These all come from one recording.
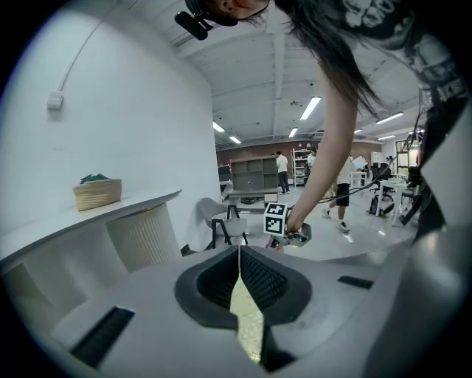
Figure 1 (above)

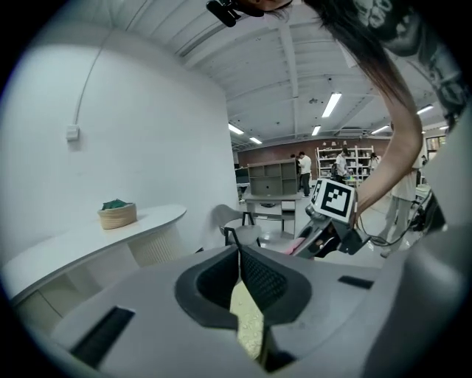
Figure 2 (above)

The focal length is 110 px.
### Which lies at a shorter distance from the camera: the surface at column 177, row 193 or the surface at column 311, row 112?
Closer: the surface at column 177, row 193

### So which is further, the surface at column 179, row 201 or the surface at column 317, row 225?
It's the surface at column 179, row 201.

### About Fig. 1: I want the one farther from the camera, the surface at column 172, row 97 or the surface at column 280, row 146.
My answer is the surface at column 280, row 146.

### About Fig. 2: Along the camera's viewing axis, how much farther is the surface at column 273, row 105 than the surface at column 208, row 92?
Close to 1.14 meters.

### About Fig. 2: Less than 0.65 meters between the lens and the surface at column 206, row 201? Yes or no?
no

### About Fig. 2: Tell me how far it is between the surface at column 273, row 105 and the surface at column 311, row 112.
Around 1.37 meters.

